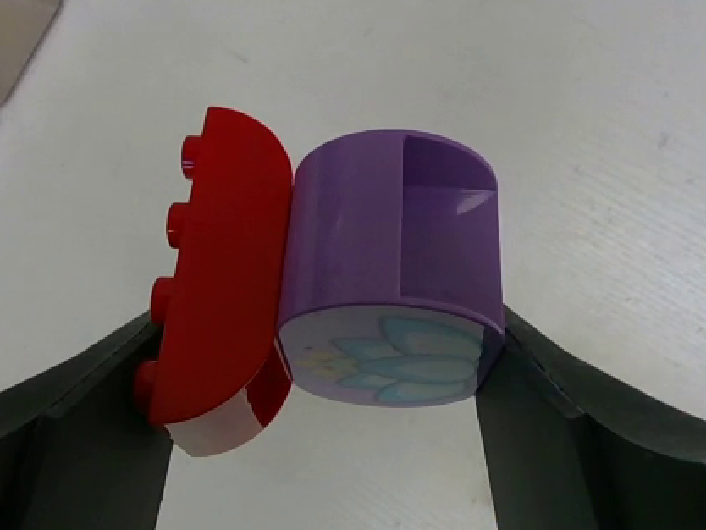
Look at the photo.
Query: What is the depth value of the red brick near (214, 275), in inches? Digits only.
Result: 4.6
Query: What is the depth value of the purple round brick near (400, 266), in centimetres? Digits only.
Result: 10.5
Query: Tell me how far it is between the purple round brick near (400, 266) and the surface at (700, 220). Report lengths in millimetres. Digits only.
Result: 222
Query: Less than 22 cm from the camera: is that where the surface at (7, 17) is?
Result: no
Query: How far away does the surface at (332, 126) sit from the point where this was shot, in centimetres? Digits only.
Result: 31.9
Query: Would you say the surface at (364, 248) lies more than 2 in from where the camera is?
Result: yes
